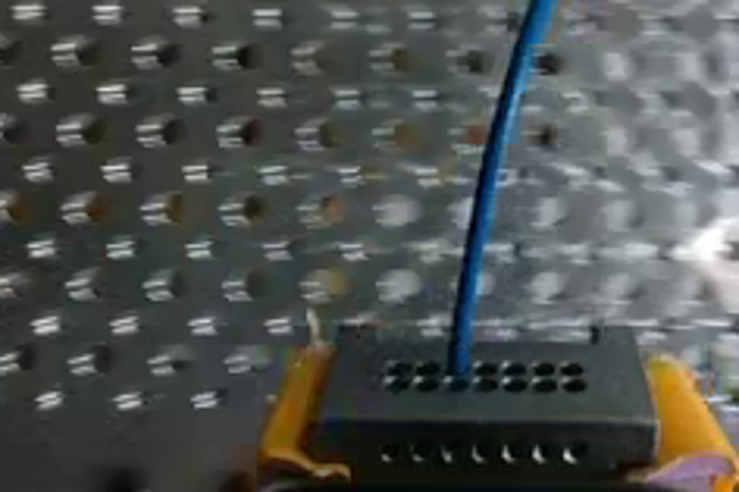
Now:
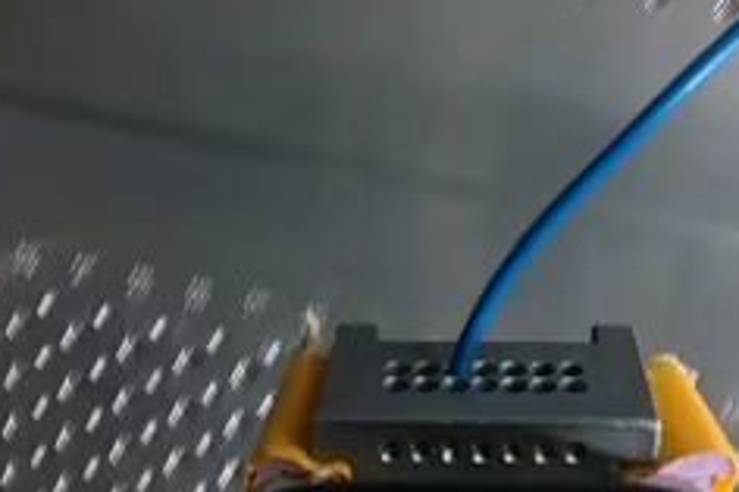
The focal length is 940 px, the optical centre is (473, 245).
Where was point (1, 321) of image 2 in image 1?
out of view
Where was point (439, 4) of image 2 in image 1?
out of view
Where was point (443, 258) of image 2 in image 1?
out of view
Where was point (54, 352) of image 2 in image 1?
out of view
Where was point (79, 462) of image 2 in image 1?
out of view
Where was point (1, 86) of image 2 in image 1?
out of view
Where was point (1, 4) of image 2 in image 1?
out of view
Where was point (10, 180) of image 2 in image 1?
out of view
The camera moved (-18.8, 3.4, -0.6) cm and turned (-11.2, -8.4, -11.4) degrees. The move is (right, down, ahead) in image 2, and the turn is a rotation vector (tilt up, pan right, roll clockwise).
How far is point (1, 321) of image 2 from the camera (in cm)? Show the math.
In image 1: out of view, so can't triangulate
Depth ≈ 32.7 cm
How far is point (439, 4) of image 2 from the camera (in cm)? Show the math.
In image 1: out of view, so can't triangulate
Depth ≈ 28.1 cm
